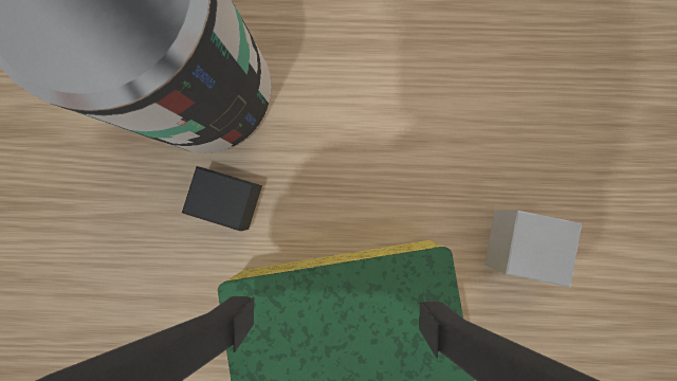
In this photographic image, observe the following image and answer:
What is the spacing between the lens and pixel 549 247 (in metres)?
0.194

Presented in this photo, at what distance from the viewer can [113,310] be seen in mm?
229

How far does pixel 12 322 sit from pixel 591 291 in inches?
12.89

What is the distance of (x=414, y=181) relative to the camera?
228mm

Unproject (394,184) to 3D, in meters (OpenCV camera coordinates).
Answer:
(0.031, -0.003, 0.228)

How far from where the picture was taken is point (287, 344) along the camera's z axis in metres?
0.185

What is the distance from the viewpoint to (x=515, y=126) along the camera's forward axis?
0.227 m

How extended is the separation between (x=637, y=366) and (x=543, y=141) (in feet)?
0.439

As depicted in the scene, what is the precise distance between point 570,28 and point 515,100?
0.052 meters

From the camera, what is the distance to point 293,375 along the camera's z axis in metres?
0.185

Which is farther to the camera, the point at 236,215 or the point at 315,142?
the point at 315,142

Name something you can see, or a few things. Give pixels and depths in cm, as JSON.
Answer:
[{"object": "cube", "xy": [533, 247], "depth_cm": 19.4}, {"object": "sponge", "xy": [345, 316], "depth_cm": 18.5}, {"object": "block", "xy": [221, 199], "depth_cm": 21.0}, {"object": "can", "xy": [142, 66], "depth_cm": 12.1}]

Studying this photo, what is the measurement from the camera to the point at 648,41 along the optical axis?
0.228m

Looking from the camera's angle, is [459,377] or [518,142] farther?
[518,142]

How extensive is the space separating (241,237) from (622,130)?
22.3 centimetres

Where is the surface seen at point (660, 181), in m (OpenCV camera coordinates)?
(0.180, -0.005, 0.224)

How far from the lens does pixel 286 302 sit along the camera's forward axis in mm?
186

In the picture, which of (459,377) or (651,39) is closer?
(459,377)
